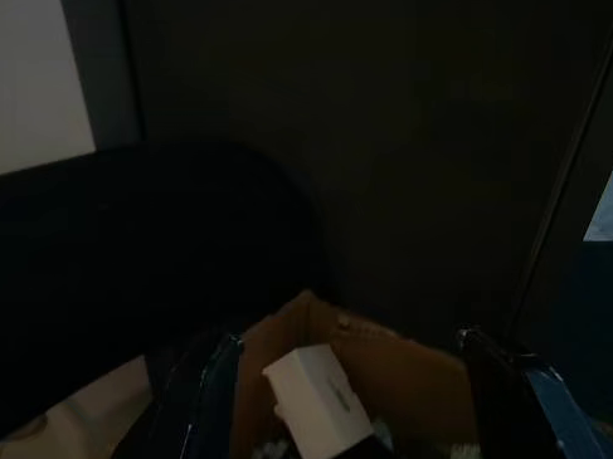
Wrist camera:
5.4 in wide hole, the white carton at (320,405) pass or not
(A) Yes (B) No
(A) Yes
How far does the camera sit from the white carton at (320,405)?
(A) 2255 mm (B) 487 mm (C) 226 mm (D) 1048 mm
(B) 487 mm
